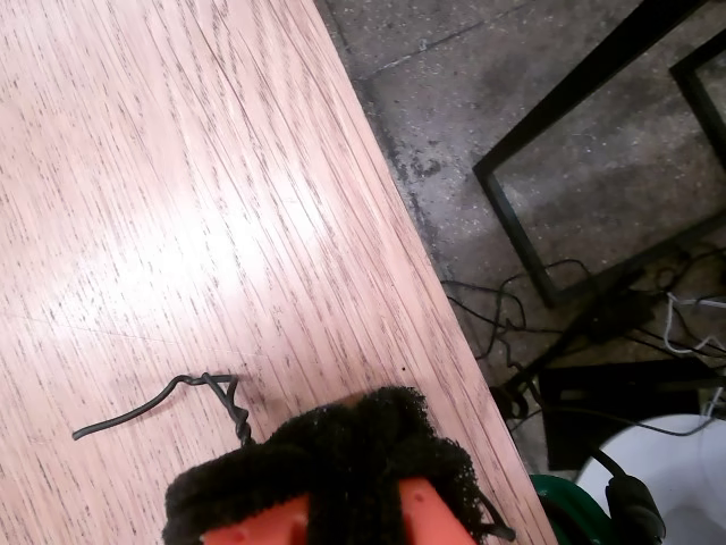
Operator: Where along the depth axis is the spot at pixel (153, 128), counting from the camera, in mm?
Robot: 82 mm from the camera.
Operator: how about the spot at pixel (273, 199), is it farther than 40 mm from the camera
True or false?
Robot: True.
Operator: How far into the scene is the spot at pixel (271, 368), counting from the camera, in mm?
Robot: Maybe 81 mm.
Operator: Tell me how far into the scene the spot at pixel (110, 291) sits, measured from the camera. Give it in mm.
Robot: The spot at pixel (110, 291) sits about 83 mm away.
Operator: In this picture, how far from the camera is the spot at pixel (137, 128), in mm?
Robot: 82 mm.
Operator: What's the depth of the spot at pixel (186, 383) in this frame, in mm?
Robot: Close to 81 mm.
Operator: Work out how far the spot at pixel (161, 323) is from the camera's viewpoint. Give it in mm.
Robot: The spot at pixel (161, 323) sits about 82 mm away.
